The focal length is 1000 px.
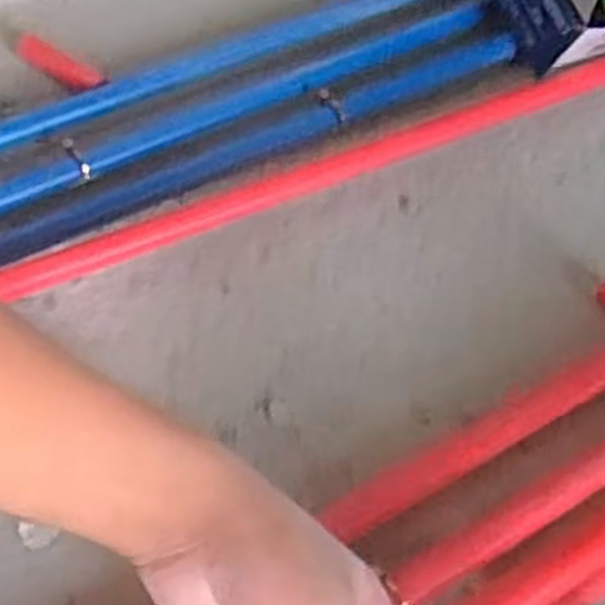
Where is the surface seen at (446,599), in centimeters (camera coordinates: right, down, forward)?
(7.1, 14.7, 50.8)

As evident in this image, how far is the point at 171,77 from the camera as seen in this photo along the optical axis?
28.99 inches

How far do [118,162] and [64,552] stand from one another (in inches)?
10.54

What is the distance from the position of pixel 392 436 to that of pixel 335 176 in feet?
0.607

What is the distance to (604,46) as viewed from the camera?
737 millimetres

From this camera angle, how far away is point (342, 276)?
25.51 inches

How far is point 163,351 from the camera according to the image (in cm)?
60.3

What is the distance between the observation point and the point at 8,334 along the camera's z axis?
0.376m

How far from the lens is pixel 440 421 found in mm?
576

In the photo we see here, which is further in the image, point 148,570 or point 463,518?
point 463,518

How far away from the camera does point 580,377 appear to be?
1.931 feet

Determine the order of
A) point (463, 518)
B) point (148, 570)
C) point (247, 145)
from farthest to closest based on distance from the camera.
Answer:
point (247, 145), point (463, 518), point (148, 570)

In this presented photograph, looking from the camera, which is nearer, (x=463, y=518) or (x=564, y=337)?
(x=463, y=518)

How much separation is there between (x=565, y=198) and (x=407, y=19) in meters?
0.204

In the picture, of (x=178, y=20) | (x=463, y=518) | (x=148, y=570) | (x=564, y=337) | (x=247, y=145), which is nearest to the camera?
(x=148, y=570)

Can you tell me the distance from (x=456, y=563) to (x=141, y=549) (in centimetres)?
18.5

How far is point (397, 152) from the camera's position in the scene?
2.251 feet

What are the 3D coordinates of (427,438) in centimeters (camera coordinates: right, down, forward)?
(7.0, 7.6, 56.6)

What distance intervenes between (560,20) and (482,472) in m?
0.344

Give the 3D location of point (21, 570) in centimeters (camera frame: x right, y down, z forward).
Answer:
(-14.5, 13.8, 51.9)

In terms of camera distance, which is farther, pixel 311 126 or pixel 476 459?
pixel 311 126

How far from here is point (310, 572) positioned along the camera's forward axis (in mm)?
416

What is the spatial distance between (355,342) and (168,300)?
0.120 m
